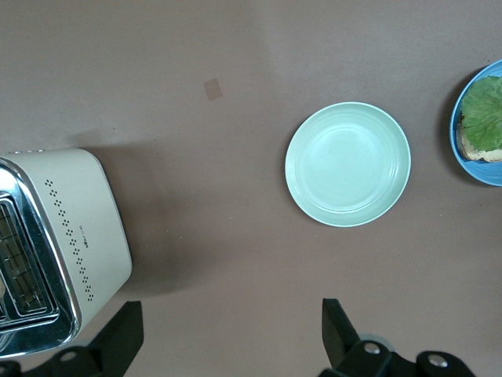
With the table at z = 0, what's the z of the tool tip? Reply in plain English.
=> The tips are 36cm up.
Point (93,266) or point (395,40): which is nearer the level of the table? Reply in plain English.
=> It's point (395,40).
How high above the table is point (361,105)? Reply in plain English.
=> It's 2cm up.
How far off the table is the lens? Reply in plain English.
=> The camera is at 51cm.
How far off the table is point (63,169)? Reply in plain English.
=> Its height is 11cm.
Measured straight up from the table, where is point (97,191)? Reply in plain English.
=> It's 6cm up.
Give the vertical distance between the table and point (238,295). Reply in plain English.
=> It's 0cm up.
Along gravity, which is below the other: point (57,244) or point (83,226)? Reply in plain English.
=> It's point (83,226).
